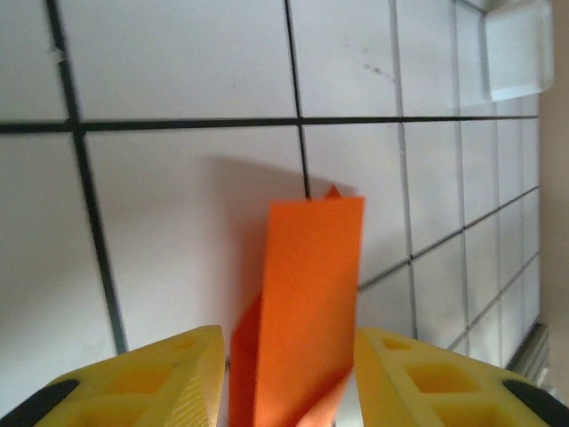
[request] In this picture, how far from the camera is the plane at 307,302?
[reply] It's roughly 0.161m from the lens.
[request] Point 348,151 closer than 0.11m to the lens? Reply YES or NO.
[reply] NO
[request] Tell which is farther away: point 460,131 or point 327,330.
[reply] Point 460,131 is more distant.
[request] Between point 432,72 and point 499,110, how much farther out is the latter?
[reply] My estimate is 0.112m.
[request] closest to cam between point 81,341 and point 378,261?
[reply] Point 81,341, by the look of it.
